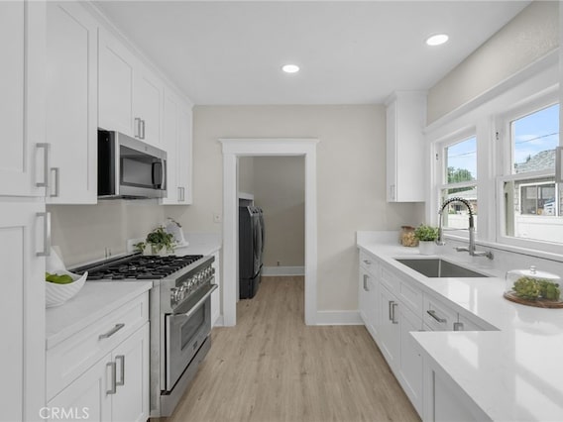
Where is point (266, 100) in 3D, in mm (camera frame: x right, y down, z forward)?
(-161, -1200, 3417)

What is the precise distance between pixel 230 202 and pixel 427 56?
234 centimetres

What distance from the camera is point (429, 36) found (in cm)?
208

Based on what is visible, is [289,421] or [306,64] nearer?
[289,421]

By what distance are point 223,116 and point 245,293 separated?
248cm

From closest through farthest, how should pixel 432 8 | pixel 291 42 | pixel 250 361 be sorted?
1. pixel 432 8
2. pixel 291 42
3. pixel 250 361

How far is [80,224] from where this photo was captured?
7.33 ft

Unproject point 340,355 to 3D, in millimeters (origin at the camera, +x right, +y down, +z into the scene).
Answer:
(531, 1287, 2784)

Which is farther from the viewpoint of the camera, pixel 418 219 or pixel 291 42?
pixel 418 219

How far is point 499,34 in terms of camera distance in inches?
79.1

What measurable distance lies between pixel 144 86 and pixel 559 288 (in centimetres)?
281

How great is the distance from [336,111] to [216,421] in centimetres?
307

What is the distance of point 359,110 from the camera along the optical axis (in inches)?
139

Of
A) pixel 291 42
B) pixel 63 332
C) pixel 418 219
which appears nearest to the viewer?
pixel 63 332

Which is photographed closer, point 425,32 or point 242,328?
point 425,32

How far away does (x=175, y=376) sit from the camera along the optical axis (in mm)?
1996

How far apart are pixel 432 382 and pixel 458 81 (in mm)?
2437

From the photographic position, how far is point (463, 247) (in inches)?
93.3

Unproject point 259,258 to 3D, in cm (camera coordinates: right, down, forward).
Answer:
(-34, 73, 491)

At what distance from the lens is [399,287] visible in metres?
2.15

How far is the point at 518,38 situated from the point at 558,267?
1.36 m

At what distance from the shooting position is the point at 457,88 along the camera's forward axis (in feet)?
8.40

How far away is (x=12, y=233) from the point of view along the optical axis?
94 centimetres
